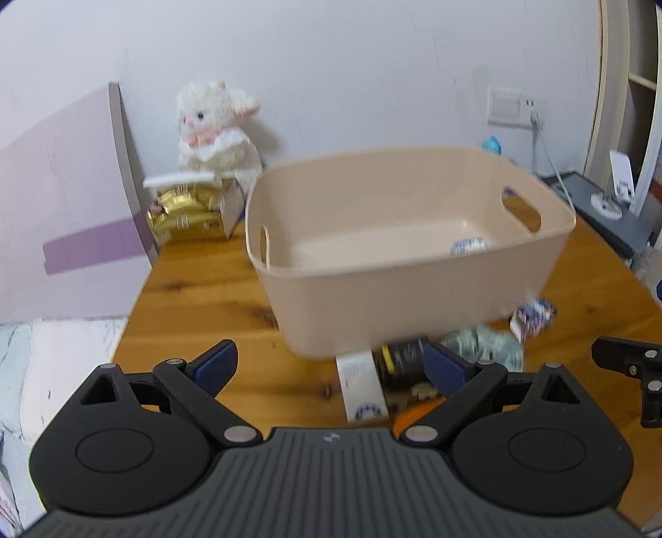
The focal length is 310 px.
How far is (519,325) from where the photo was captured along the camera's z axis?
257 mm

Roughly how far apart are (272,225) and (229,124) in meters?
0.247

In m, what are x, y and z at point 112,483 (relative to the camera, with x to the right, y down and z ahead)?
(-0.041, 0.040, 0.035)

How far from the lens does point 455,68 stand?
49.4 centimetres

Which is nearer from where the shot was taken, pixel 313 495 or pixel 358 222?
pixel 313 495

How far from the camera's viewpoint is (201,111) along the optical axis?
0.422 metres

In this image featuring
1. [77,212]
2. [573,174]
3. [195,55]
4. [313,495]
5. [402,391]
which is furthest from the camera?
[573,174]

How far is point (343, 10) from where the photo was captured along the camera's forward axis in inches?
16.33

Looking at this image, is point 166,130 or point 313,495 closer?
point 313,495

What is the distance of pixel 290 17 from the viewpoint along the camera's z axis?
415mm

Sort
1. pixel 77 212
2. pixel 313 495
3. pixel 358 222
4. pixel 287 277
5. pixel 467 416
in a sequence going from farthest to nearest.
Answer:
pixel 77 212, pixel 358 222, pixel 287 277, pixel 467 416, pixel 313 495

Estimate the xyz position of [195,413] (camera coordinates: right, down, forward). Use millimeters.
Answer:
(-34, 36, 65)

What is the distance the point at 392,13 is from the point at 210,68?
357 mm

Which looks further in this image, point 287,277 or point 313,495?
point 287,277

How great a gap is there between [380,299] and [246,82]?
0.505 metres

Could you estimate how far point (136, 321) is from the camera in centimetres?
32.1

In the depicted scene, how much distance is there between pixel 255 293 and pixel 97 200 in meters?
0.461

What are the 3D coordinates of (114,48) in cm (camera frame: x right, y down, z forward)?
(-43.5, -44.2, 37.5)

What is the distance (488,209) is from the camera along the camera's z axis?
362mm

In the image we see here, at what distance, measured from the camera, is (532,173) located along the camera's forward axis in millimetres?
655

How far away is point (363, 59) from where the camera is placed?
483 mm

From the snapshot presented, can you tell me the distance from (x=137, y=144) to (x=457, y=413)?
70.8cm

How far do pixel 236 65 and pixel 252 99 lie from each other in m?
0.108
